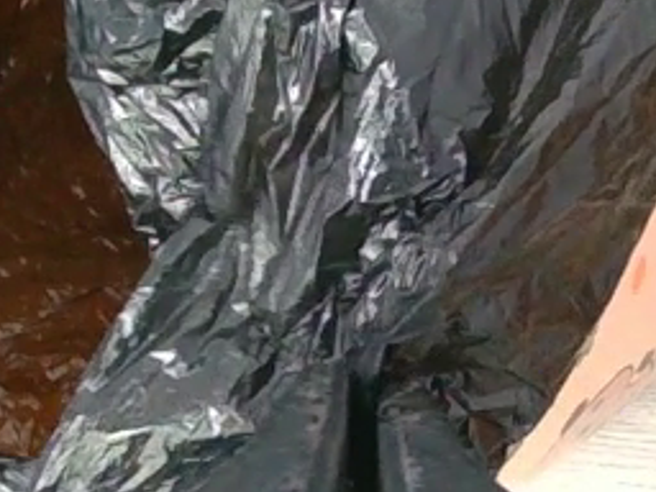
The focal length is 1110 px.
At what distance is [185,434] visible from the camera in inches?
5.75

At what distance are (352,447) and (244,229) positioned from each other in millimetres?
35

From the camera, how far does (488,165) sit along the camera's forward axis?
137 millimetres

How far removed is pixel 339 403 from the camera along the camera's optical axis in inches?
5.15

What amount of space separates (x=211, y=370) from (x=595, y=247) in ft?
0.179

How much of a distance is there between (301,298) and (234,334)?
0.011m

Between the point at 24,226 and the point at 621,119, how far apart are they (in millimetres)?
259

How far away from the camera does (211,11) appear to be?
18.0 cm

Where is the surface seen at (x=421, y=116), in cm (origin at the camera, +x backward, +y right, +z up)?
(-13.6, 1.2, 1.6)

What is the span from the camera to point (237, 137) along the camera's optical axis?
0.149m

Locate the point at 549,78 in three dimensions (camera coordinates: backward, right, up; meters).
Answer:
(-0.139, 0.028, 0.021)

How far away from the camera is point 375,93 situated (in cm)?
13.8

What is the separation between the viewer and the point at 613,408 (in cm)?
38.5

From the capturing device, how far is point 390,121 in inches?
5.40

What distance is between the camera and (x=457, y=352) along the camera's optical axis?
0.142 m

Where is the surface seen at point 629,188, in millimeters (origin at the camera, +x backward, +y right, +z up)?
(-150, 41, 8)

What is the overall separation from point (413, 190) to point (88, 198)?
0.861 ft
